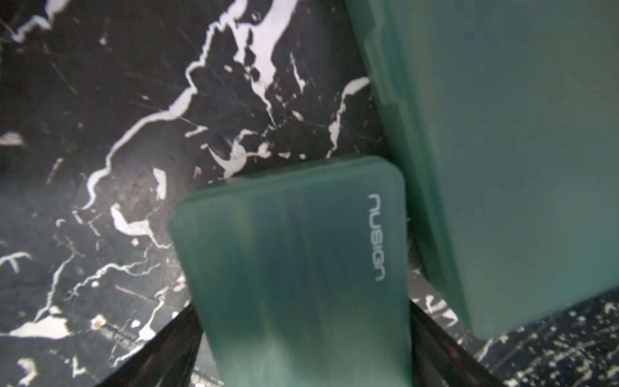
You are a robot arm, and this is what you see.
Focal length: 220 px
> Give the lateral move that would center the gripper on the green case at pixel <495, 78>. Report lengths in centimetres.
Probably 5.0 cm right.
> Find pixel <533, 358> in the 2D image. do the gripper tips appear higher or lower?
In the 2D image, the gripper tips appear higher than pixel <533, 358>.
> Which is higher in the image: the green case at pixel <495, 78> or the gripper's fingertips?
In the image, the green case at pixel <495, 78> appears higher than the gripper's fingertips.
